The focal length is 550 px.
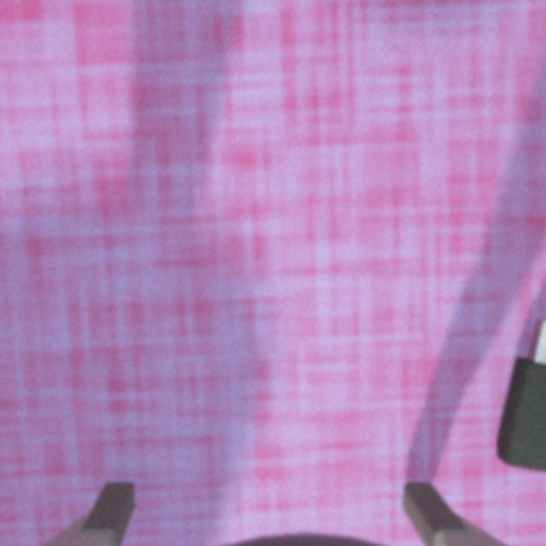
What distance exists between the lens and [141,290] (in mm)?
157

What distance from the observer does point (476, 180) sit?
0.531 ft

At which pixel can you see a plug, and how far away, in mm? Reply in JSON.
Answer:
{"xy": [542, 400], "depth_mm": 156}

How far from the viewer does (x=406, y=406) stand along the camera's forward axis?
0.537ft

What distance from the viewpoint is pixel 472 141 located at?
16.1 centimetres

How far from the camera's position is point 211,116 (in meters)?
0.156

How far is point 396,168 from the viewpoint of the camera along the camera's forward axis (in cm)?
16.0
